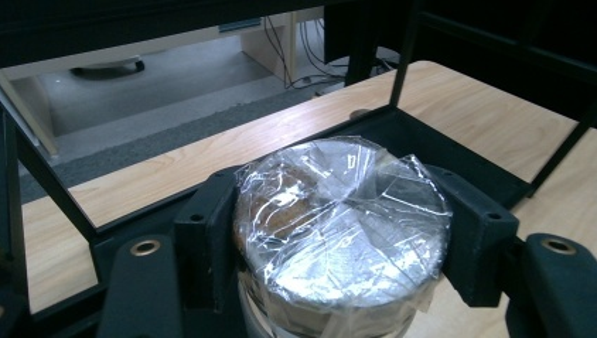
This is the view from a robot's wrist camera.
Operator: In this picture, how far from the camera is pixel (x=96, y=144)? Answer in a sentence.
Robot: Pixel (x=96, y=144) sits about 58.3 in away.
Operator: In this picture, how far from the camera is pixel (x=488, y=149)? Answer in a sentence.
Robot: Pixel (x=488, y=149) sits about 15.3 in away.
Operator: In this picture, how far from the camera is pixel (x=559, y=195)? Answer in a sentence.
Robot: Pixel (x=559, y=195) sits about 13.1 in away.
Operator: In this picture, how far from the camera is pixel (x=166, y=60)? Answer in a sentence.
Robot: Pixel (x=166, y=60) sits about 87.1 in away.
